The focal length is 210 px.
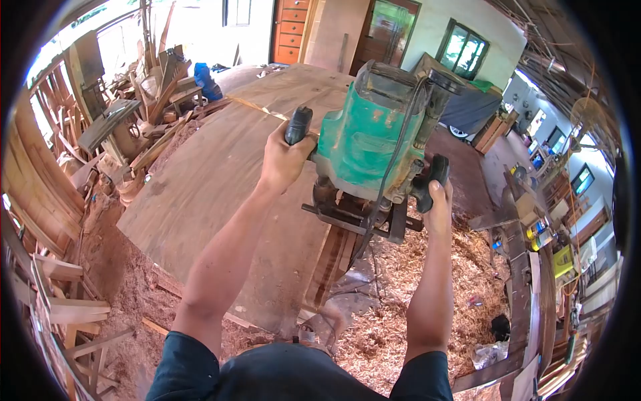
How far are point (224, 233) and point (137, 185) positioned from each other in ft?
6.066

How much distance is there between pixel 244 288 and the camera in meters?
0.660

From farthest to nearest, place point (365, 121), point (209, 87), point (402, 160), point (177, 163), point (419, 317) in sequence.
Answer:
point (209, 87) → point (177, 163) → point (419, 317) → point (402, 160) → point (365, 121)

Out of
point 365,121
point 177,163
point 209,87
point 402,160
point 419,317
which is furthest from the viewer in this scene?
point 209,87

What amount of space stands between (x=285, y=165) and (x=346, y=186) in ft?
0.317

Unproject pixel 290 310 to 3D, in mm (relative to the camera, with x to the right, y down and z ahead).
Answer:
(-86, 367, 638)

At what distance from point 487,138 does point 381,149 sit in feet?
15.627

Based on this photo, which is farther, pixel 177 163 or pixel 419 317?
pixel 177 163

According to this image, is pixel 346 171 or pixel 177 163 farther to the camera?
pixel 177 163

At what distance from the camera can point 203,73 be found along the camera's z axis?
2.119 meters

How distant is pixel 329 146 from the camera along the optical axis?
0.983 feet

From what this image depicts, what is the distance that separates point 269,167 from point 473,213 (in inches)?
111.20

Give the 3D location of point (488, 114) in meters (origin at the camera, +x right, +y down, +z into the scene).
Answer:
(3.468, -1.782, 2.710)

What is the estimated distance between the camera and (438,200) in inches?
10.87

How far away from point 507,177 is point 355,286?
2.005m

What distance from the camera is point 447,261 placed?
0.998 ft

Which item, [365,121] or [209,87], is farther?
[209,87]

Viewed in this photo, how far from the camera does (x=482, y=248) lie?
5.522 ft

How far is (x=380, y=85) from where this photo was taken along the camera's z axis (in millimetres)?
184

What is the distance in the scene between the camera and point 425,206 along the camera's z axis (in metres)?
0.307

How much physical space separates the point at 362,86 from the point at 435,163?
0.595 feet

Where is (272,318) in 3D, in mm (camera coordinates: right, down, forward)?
(-148, 391, 611)

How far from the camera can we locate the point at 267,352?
0.410 meters
